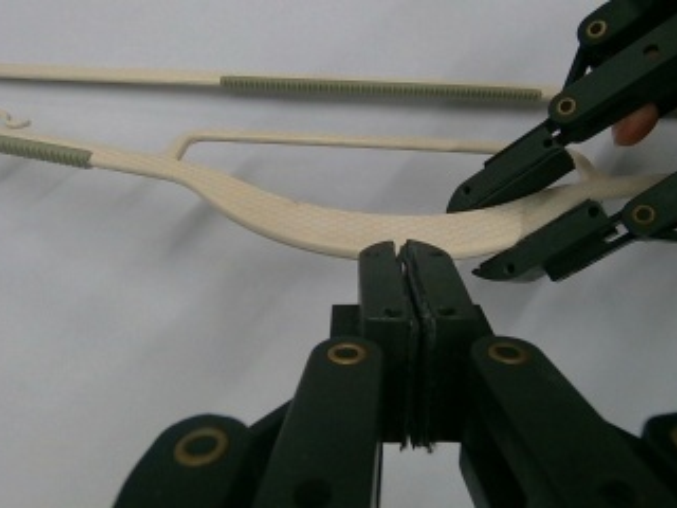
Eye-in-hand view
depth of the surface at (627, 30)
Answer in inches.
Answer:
4.9
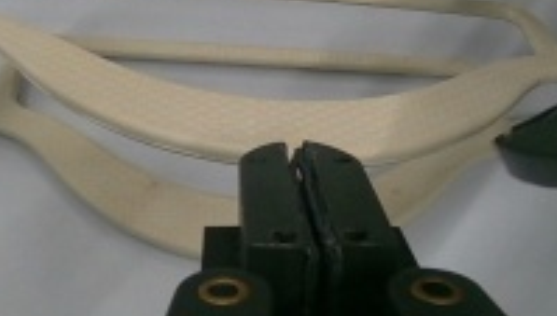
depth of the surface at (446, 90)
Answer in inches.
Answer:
5.2
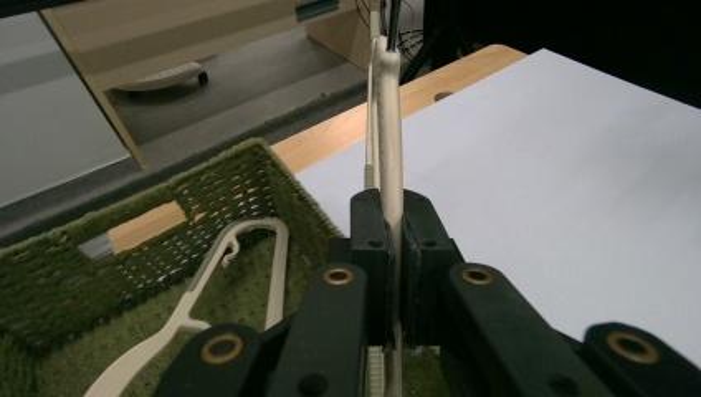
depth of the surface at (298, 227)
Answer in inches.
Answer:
13.7
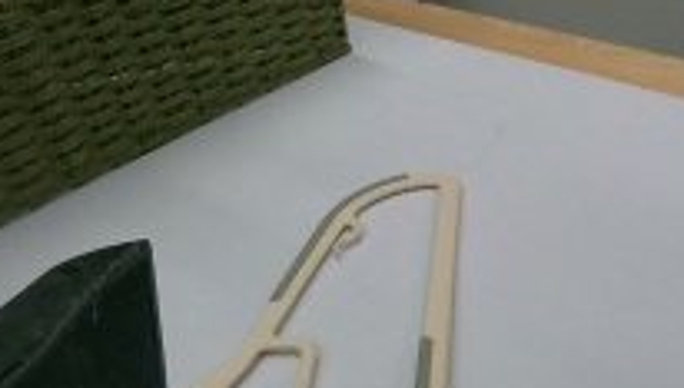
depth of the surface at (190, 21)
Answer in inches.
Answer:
19.0
